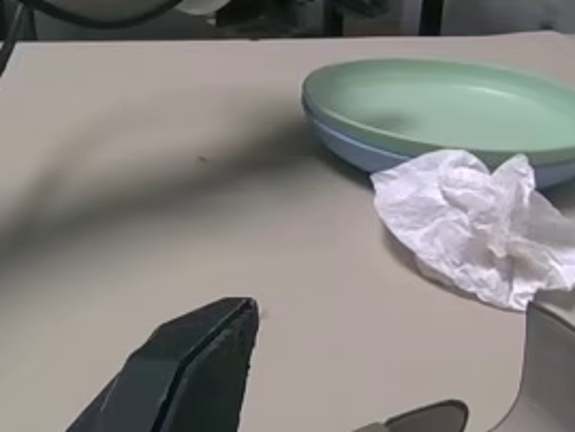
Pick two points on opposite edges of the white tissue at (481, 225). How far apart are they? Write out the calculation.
Actual span ≈ 6.2 cm
Edges: (421, 268), (533, 189)
Span in pixels = √((533 - 421)² + (268 - 189)²) = 137 px
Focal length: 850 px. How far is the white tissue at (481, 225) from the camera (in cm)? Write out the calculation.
Distance from the camera = focal length · actual span / span in pixels = 850 · 6.2 / 137 = 38.5 cm
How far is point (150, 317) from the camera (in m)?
0.348
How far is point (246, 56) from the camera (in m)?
0.669
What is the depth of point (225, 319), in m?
0.114
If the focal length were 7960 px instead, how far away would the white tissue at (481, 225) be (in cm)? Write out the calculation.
Distance from the camera = focal length · actual span / span in pixels = 7960 · 6.2 / 137 = 360.2 cm
